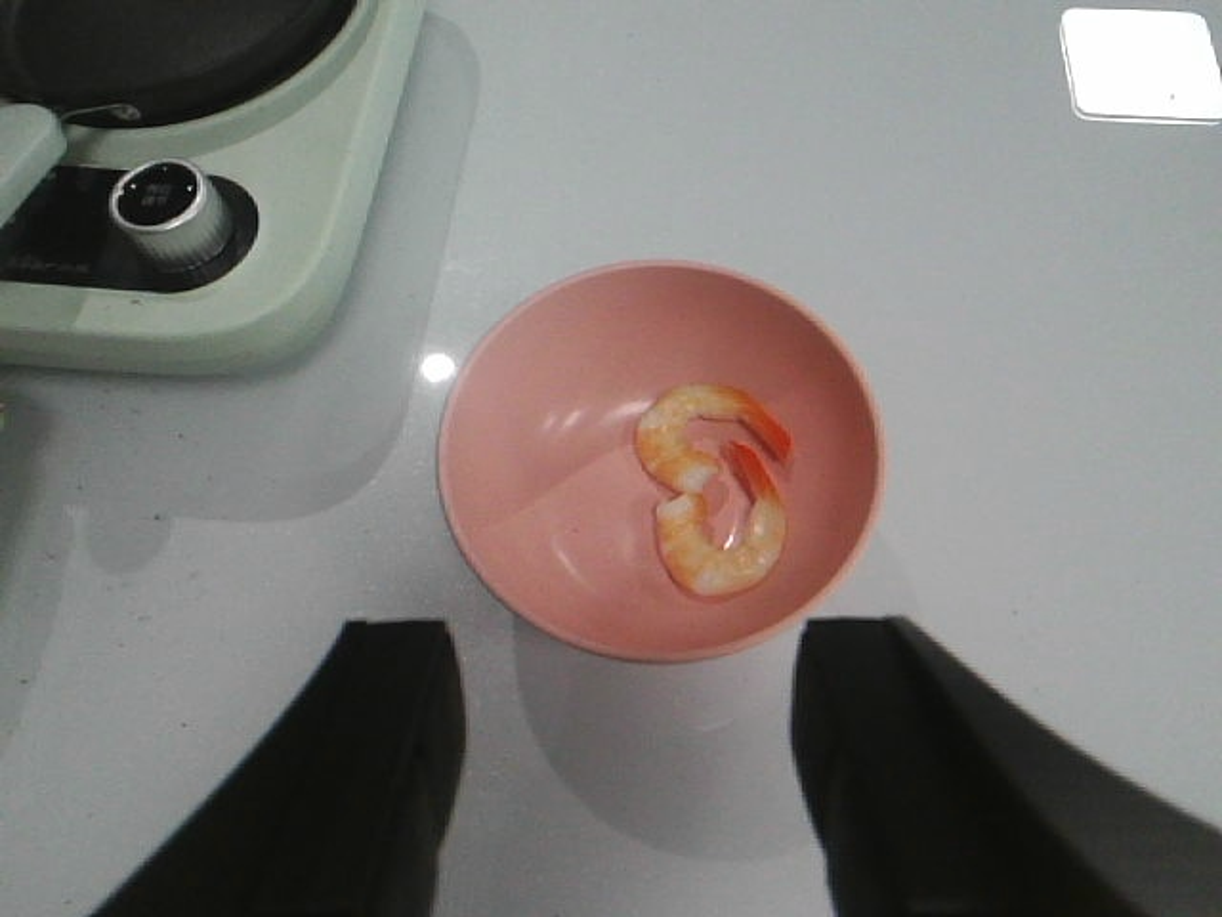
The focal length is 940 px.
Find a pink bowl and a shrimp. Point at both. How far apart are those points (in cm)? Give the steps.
Pink bowl: at (548, 497), depth ≈ 33.0 cm
Shrimp: at (707, 568), depth ≈ 31.3 cm
Offset across the image ≈ 5.8 cm
Depth offset = 33.0 - 31.3 = 1.7 cm
Straight-line distance = sqrt(offset across the image^2 + depth offset^2) = sqrt(5.8^2 + 1.7^2) = 6.0 cm
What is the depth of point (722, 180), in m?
0.41
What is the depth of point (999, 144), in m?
0.41
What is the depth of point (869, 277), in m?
0.38
